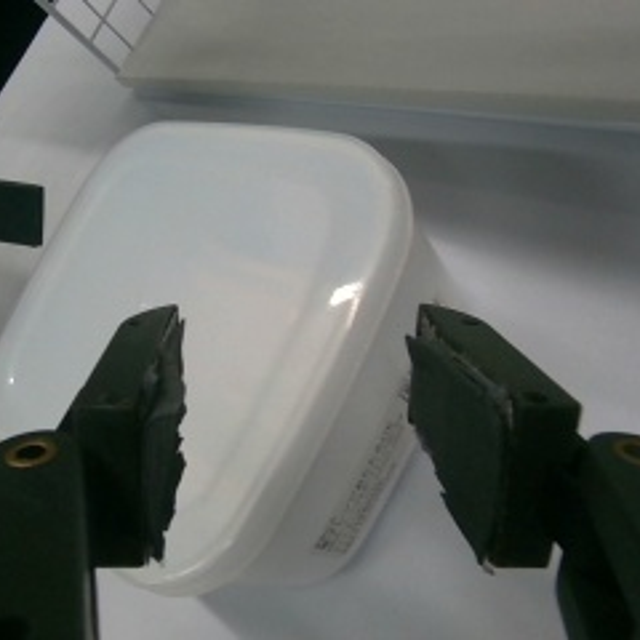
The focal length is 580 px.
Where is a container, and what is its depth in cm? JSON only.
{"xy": [246, 305], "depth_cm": 13.5}
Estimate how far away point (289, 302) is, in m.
0.128
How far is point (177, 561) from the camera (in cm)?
12.0
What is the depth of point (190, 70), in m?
0.286
